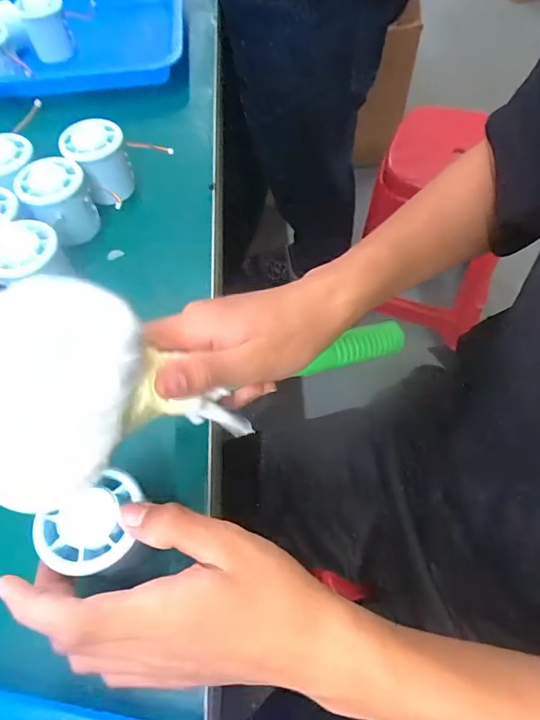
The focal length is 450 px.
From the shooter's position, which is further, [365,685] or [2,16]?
[2,16]

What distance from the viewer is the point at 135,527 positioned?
0.231 m

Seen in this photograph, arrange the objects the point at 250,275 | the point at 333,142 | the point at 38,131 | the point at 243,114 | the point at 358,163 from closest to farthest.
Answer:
the point at 38,131 → the point at 243,114 → the point at 333,142 → the point at 250,275 → the point at 358,163

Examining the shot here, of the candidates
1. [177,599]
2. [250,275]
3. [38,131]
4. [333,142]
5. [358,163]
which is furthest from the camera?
[358,163]

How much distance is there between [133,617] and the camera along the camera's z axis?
0.673 ft

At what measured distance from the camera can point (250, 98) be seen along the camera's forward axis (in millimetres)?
822

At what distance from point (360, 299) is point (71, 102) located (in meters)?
0.490

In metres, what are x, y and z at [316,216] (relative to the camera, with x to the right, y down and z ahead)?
(0.122, -0.376, 1.185)

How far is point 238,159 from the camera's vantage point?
0.966 meters

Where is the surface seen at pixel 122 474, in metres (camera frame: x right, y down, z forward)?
(-0.083, 0.065, 0.256)

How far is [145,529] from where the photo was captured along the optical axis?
23.0 cm

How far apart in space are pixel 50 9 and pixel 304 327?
593 mm

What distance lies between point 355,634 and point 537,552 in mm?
142

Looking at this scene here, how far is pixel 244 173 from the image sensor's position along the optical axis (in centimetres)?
100.4

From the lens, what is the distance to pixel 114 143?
0.411 metres

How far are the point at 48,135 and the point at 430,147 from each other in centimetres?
69.8

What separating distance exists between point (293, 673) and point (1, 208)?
39.2 cm

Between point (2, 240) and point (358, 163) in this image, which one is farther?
point (358, 163)

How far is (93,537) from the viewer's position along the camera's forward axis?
23.9 cm

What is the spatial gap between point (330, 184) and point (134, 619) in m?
1.082

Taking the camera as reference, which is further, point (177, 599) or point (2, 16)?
point (2, 16)

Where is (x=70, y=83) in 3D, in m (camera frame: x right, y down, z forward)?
(-0.232, -0.322, 0.528)

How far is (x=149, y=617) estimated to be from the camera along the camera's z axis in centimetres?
20.6
